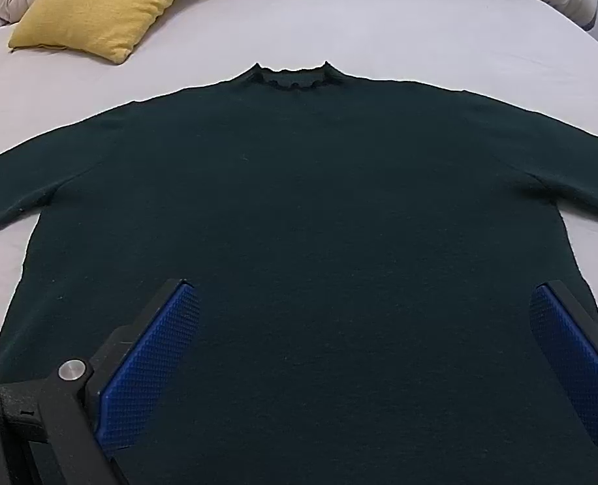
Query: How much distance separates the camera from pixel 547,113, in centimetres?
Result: 48.1 centimetres
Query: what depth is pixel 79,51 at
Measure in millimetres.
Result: 750 millimetres
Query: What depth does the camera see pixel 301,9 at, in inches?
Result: 30.4 inches
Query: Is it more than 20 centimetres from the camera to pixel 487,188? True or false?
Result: true
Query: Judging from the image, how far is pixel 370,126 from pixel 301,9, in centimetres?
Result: 47.6 centimetres
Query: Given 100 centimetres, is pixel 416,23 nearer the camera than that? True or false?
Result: true
